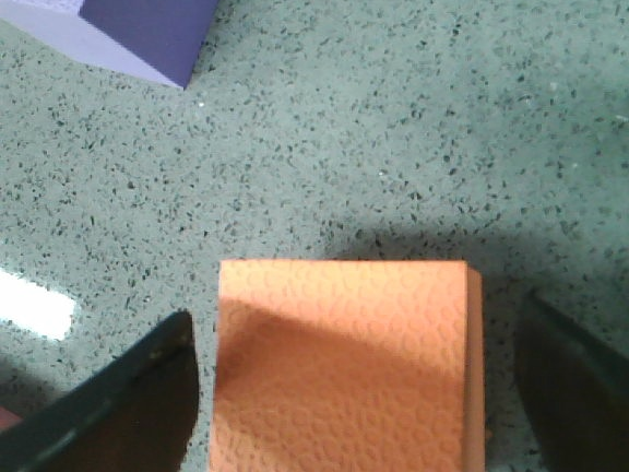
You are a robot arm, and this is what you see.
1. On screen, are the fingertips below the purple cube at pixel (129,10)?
Yes.
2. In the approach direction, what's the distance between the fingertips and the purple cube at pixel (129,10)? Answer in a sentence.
Ignoring sideways offset, the purple cube at pixel (129,10) is ahead of the fingertips along the gripper's axis by 3.6 inches.
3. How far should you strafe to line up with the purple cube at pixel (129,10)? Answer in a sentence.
For the fingers to line up with the purple cube at pixel (129,10), the hand should shift 3.0 inches left.
